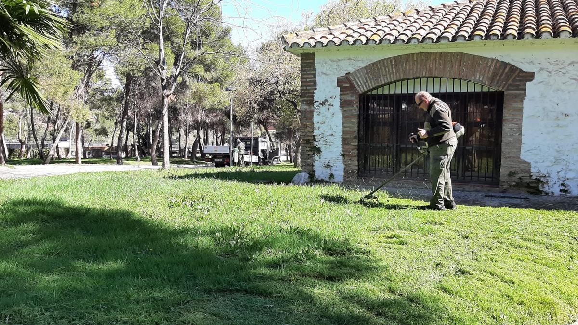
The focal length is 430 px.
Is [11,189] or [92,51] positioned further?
[92,51]

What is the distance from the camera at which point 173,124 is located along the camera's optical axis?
35.2 meters

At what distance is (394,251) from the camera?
13.4 ft

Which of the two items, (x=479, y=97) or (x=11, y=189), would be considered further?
(x=479, y=97)

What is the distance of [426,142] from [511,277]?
10.2 feet

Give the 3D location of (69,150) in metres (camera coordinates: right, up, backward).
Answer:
(-22.73, 1.24, -44.72)

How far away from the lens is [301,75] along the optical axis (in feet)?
30.0

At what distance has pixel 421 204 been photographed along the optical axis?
6.55 meters

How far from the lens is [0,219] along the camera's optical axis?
4.66 metres

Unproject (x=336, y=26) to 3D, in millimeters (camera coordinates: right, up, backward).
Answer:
(1060, 3034, -9664)

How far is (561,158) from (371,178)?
340 cm

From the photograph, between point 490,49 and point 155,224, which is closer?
point 155,224

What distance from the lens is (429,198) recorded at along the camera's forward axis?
726cm

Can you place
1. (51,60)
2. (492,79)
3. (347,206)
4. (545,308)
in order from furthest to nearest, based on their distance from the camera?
(51,60), (492,79), (347,206), (545,308)

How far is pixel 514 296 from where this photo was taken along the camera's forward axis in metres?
3.03

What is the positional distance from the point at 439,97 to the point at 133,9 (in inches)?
540

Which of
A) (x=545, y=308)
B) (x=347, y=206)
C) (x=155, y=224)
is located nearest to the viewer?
(x=545, y=308)

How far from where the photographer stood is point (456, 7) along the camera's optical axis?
10.2 m

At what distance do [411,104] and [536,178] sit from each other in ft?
8.68

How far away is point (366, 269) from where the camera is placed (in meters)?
3.52

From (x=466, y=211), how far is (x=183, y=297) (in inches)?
179

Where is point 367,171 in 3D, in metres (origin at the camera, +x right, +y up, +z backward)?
(1.66, -0.19, -9.17)

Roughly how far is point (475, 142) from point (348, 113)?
8.27 ft
